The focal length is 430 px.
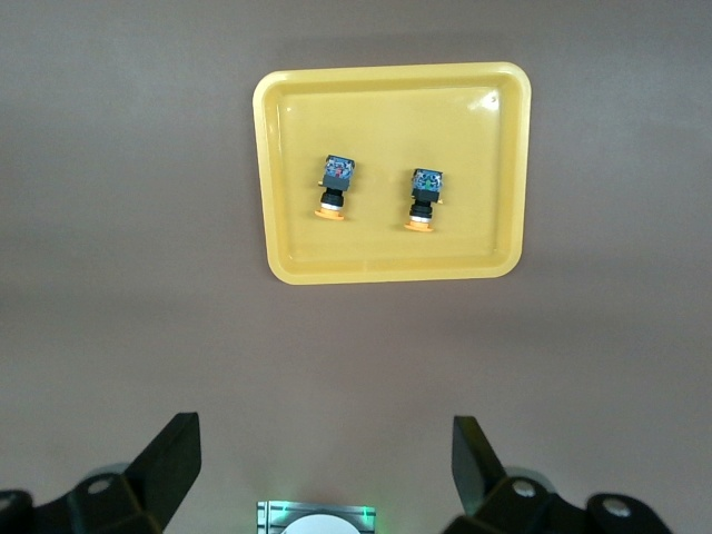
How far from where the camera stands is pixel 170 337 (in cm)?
62.4

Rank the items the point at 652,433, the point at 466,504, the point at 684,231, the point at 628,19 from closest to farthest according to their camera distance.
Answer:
the point at 466,504
the point at 628,19
the point at 684,231
the point at 652,433

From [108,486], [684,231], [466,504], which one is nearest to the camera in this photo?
[108,486]

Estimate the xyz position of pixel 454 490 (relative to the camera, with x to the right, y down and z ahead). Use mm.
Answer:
(154, 357, 689)

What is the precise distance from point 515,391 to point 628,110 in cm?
41.1

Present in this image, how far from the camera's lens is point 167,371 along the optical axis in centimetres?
63.8

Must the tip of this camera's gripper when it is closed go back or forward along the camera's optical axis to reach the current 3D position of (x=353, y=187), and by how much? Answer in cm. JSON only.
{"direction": "forward", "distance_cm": 40.5}

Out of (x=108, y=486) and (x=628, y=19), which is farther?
(x=628, y=19)

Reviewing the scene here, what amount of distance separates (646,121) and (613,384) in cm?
37.3

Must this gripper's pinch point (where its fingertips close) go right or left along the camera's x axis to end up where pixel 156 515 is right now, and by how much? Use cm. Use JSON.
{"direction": "left", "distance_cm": 4.5}

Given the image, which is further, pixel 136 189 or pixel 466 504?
pixel 136 189

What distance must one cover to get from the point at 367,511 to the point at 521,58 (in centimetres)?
70.5

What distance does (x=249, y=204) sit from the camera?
1.883 ft

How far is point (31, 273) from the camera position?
59.9cm

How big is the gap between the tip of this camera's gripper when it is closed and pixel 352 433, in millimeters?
536

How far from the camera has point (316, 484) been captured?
688 millimetres

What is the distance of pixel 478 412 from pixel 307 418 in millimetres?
261

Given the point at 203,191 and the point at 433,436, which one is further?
the point at 433,436

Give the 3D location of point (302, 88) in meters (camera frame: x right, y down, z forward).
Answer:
(-0.069, -0.220, 0.522)

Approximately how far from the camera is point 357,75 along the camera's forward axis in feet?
1.666

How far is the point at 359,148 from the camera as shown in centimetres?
55.5

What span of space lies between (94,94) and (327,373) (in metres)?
0.483

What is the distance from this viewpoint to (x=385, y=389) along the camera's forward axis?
64.3 cm

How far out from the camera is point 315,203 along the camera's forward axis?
575 mm

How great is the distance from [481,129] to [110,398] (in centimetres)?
66.1

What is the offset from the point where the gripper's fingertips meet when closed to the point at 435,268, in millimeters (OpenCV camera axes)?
(113, -60, 414)

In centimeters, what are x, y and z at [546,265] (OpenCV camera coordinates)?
(26.0, -0.5, 59.3)
